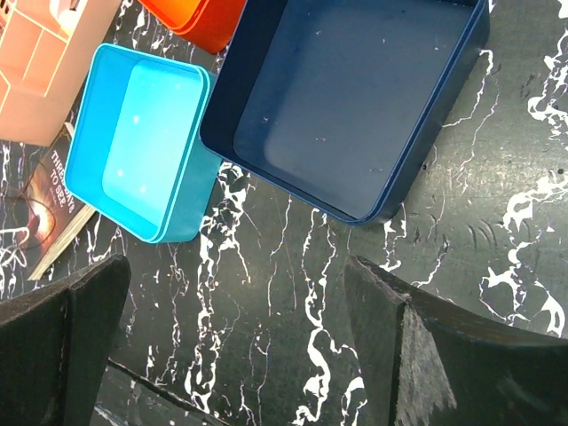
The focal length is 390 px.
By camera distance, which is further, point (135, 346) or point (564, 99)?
point (135, 346)

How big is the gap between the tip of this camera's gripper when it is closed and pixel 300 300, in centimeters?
22.9

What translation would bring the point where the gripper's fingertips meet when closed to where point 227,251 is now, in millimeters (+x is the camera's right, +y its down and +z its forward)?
(-41, 22, 258)

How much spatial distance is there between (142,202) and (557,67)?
41.8 cm

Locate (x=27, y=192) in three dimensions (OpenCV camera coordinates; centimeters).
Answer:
(-41.4, -3.4, 58.6)

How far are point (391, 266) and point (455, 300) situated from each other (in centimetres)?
5.3

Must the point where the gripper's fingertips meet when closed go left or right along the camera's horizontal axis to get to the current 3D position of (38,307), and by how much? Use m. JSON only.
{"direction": "left", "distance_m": 0.037}

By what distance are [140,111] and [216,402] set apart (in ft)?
1.169

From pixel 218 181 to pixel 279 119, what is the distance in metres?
0.094

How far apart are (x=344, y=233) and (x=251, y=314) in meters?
0.129

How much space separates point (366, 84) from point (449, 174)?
0.103 m

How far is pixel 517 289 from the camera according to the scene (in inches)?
11.22

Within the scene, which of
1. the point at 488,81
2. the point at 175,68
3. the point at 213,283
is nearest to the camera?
the point at 488,81

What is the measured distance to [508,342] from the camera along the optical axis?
63mm

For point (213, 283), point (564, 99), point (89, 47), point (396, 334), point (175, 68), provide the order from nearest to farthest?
point (396, 334), point (564, 99), point (213, 283), point (175, 68), point (89, 47)

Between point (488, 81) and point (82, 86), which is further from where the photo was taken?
point (82, 86)

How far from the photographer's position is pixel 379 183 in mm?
330

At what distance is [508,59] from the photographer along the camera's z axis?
0.956 feet

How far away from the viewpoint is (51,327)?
8.6cm

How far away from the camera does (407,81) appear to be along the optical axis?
322mm

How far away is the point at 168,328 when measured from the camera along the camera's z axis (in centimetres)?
44.4

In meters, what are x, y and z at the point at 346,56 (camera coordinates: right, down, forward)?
(0.055, -0.139, 0.347)

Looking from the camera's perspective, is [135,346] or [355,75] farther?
[135,346]

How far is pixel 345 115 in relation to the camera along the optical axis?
1.137 feet

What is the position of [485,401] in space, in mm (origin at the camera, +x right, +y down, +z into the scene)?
(32, 30, 64)

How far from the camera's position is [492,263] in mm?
293

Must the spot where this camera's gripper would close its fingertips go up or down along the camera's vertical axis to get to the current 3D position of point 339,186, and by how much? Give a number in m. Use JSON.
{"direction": "up", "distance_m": 0.042}
